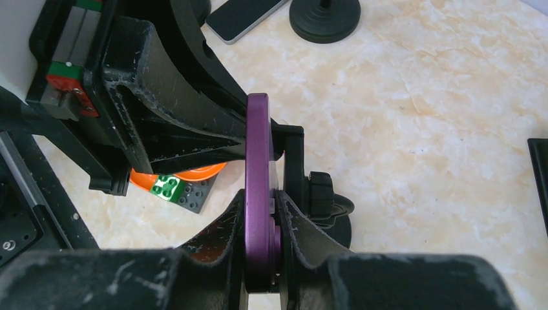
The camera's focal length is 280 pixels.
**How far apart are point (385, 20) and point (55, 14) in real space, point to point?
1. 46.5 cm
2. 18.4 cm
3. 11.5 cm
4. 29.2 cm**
1. 46.5 cm

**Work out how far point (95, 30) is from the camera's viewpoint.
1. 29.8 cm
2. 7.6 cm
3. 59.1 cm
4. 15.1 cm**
2. 7.6 cm

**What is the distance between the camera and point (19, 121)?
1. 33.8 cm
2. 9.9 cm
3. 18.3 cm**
2. 9.9 cm

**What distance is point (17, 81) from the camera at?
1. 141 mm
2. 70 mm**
2. 70 mm

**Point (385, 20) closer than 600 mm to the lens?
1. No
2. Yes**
2. Yes

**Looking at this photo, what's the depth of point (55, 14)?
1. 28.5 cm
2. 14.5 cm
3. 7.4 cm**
3. 7.4 cm

